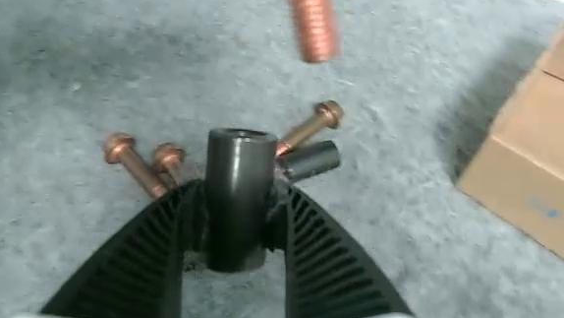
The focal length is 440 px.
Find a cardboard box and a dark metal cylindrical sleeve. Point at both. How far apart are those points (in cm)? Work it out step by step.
Cardboard box: pixel (515, 175), depth ≈ 22.9 cm
Dark metal cylindrical sleeve: pixel (240, 165), depth ≈ 11.4 cm
Difference across the image ≈ 13.8 cm
Depth difference = 22.9 − 11.4 = 11.5 cm
Distance = √(difference across the image² + depth difference²) = √(13.8² + 11.5²) = 18.0 cm
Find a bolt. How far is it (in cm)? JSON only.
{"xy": [329, 112], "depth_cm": 28.4}
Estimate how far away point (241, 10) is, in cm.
37.2
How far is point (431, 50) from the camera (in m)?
0.350
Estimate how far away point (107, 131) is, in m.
0.278
